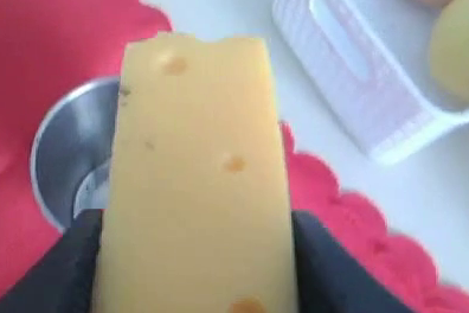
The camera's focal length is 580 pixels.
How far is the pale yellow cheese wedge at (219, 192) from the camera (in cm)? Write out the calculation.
Actual size ~ 3.3 cm
Edges: (111, 185), (288, 198)
Size in the image = sqrt((288 - 111)**2 + (198 - 185)**2) = 177 px
Distance from the camera = focal length * actual size / size in the image = 580 * 3.3 / 177 = 10.8 cm
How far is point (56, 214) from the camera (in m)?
0.270
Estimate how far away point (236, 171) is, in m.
0.109
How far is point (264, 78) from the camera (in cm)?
12.5
